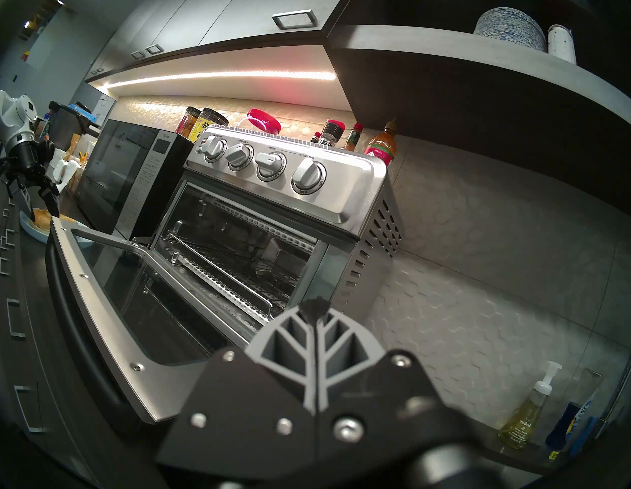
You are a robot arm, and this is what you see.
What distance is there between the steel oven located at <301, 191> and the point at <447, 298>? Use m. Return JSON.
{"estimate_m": 0.463}
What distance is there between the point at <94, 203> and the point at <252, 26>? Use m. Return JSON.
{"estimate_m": 0.640}
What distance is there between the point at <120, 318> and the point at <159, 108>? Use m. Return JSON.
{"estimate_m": 1.655}
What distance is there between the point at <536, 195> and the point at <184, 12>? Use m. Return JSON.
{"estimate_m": 1.365}
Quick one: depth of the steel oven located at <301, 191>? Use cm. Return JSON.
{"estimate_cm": 33.0}
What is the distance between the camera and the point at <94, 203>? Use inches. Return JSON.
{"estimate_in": 23.4}
